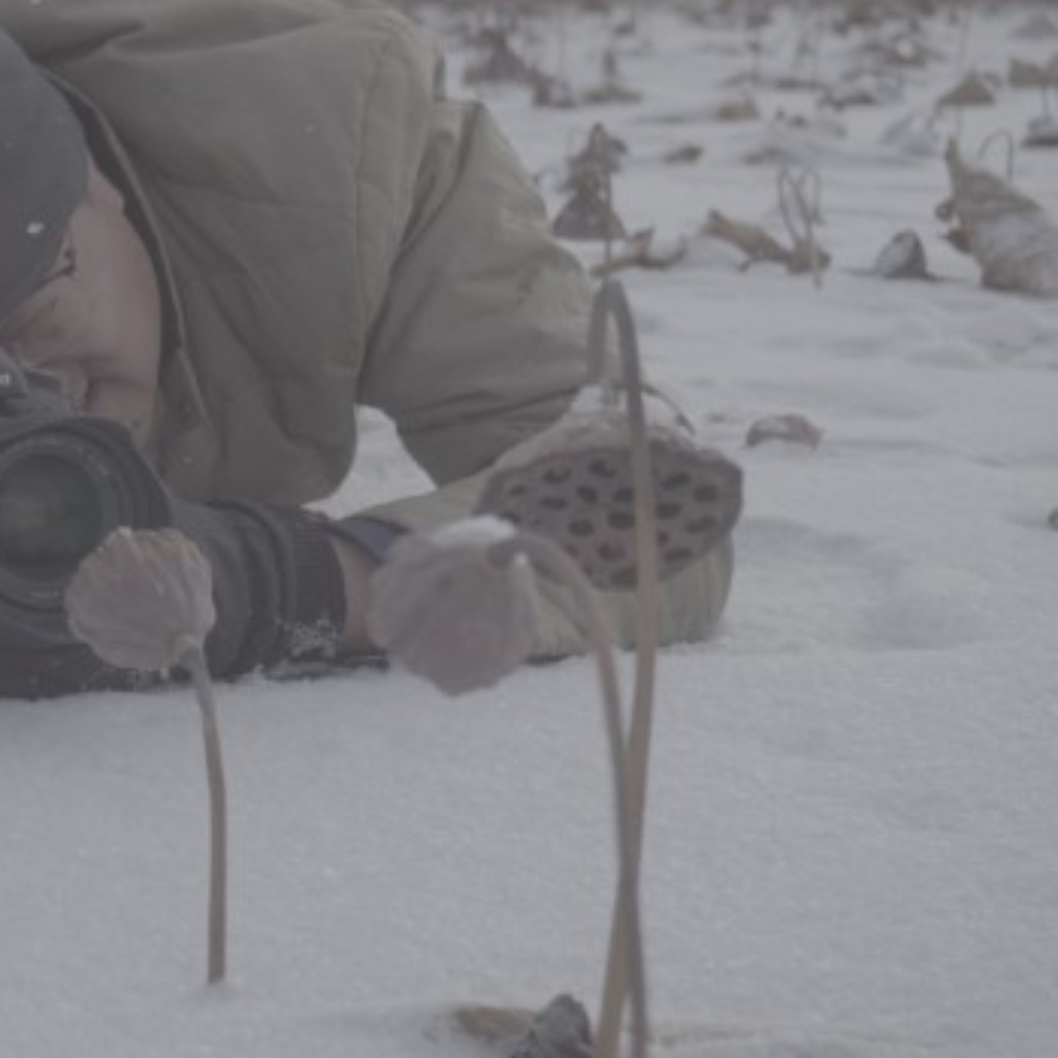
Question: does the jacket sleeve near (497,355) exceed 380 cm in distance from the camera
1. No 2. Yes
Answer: 1

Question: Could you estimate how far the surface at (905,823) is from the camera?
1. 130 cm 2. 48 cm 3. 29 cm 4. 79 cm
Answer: 1

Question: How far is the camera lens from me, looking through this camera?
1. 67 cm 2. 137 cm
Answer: 2

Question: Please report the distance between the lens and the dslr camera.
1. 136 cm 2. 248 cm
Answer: 1

